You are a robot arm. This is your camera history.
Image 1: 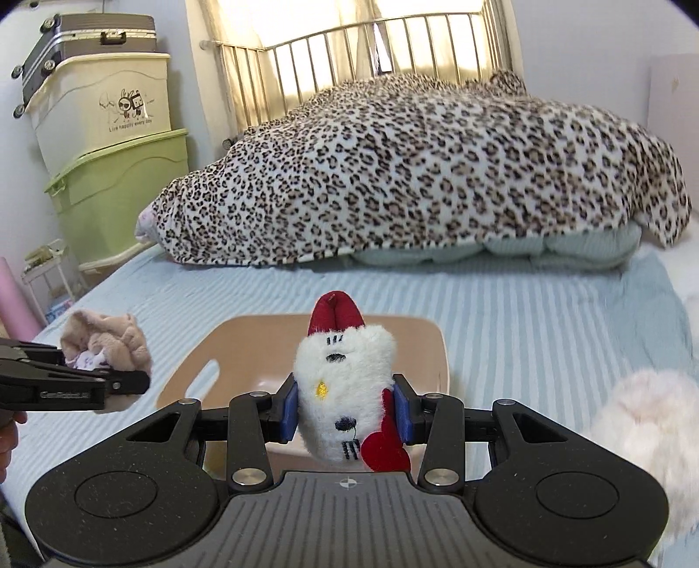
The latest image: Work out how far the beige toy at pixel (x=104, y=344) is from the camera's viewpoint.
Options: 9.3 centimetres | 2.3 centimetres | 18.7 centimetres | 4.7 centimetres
18.7 centimetres
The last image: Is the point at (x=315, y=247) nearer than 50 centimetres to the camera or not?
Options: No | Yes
No
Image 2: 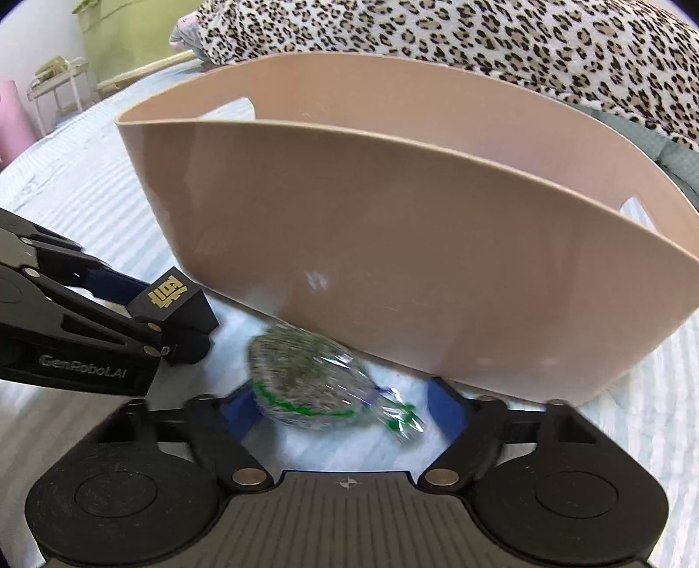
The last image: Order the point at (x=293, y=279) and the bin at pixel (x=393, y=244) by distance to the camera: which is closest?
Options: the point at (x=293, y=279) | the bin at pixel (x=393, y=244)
the bin at pixel (x=393, y=244)
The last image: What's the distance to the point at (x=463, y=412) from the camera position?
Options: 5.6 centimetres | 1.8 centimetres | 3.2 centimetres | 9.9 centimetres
9.9 centimetres
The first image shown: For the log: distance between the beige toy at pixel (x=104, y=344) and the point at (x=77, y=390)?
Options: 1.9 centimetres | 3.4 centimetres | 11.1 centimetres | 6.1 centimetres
6.1 centimetres
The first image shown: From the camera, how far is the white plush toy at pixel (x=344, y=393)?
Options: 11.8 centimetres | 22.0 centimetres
11.8 centimetres
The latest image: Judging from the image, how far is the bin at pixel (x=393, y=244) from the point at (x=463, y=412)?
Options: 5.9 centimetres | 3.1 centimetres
5.9 centimetres
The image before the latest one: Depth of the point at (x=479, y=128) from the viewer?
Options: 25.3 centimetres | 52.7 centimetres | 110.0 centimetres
52.7 centimetres
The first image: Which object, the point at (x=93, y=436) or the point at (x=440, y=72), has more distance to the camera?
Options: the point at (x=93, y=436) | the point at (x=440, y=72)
the point at (x=440, y=72)
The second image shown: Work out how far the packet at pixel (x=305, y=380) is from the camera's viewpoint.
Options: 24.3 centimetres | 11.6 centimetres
11.6 centimetres
